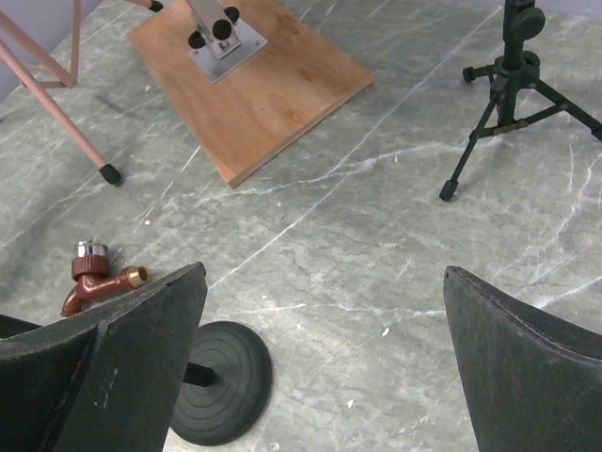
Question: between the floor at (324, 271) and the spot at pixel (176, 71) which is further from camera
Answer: the spot at pixel (176, 71)

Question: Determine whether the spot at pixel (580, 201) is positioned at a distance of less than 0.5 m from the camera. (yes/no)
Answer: yes

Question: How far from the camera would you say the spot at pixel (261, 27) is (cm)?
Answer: 61.4 cm

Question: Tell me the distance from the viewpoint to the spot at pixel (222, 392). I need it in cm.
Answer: 37.0 cm

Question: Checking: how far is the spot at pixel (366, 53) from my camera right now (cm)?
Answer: 53.1 cm

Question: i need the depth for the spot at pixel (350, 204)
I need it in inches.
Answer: 17.1 in

